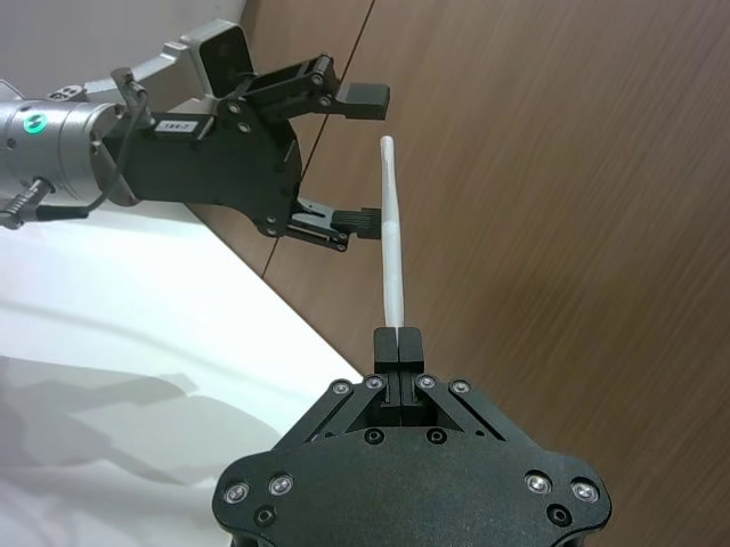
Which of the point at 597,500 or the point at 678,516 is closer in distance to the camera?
the point at 597,500

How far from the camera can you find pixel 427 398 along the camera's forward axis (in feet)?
0.499

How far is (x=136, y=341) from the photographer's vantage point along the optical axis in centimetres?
55.0

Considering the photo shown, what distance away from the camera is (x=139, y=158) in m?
0.254

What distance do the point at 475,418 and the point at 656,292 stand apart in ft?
1.344

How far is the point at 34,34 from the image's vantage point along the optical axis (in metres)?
1.047

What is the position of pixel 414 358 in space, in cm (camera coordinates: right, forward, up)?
(1.7, 16.5, -3.1)

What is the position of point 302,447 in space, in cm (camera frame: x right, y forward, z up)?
(-1.8, 12.4, -4.8)

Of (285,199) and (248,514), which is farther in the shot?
(285,199)

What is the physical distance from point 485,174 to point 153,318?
0.499m

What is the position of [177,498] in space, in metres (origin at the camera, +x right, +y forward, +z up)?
(-0.154, 0.361, -0.183)

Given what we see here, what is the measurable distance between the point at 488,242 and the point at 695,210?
22.9 centimetres

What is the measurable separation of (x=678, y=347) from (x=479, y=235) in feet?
0.863

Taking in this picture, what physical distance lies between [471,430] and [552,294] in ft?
1.425

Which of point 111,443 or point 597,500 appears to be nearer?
point 597,500

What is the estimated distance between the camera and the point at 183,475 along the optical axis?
385 mm

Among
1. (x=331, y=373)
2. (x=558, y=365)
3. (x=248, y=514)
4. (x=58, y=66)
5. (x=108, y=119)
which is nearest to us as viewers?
(x=248, y=514)

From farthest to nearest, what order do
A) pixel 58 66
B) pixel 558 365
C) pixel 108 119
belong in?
pixel 58 66
pixel 558 365
pixel 108 119

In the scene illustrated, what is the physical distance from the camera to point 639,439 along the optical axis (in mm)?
450

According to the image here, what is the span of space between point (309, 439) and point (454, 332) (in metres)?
0.500

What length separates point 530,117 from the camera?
0.579 m

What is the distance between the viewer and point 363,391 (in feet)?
0.504

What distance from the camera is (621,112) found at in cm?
50.2
